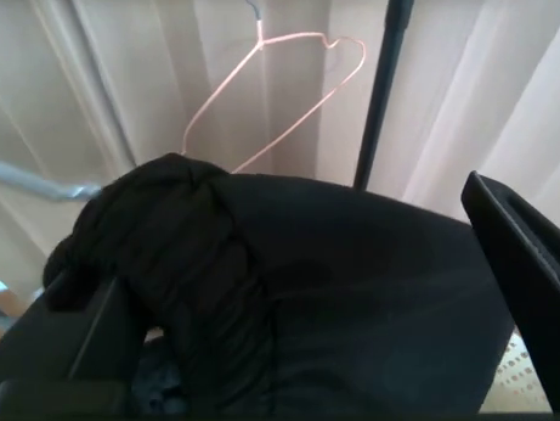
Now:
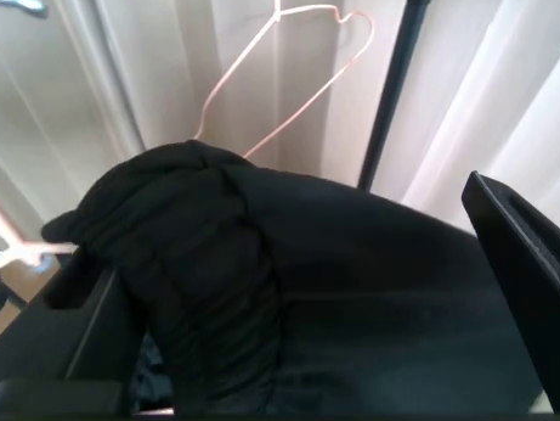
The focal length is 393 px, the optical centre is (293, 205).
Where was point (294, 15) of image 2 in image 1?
[280, 42]
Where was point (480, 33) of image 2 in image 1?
[460, 46]
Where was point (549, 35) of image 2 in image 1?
[527, 44]
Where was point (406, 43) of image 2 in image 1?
[388, 61]
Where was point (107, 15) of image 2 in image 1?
[98, 47]
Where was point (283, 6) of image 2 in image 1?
[267, 36]
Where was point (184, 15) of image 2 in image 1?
[172, 43]
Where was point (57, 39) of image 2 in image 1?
[50, 73]
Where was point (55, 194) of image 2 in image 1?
[53, 222]
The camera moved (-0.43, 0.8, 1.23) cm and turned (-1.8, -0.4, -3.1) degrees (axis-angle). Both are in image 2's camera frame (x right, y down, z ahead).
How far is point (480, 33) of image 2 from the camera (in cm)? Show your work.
In image 1: (460, 46)
Lens distortion: small
Corrected for the turn = (460, 46) rotated by (1.8, 0.4, 3.1) degrees = (474, 40)
Disparity in y = 40 − 33 = 7 px, too small to triangulate
Estimated depth ≈ 66.8 cm
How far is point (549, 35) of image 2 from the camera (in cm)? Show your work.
In image 1: (527, 44)
Lens distortion: small
Corrected for the turn = (527, 44) rotated by (1.8, 0.4, 3.1) degrees = (543, 42)
Disparity in y = 42 − 35 = 7 px, too small to triangulate
Estimated depth ≈ 66.4 cm
